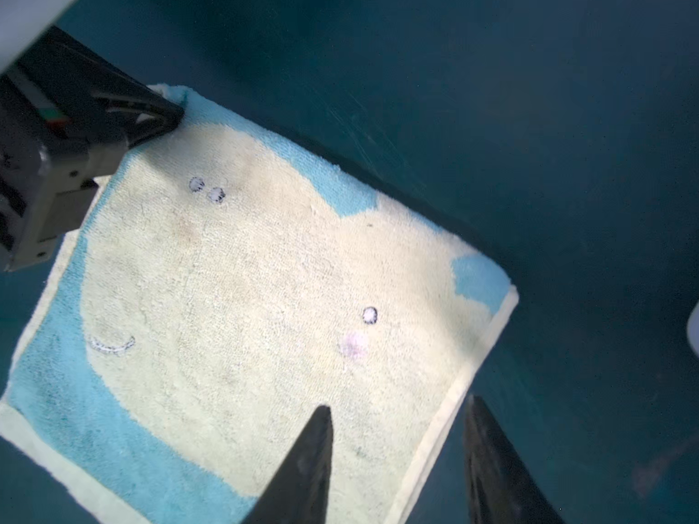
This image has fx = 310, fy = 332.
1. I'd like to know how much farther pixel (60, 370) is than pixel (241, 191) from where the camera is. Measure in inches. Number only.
1.3
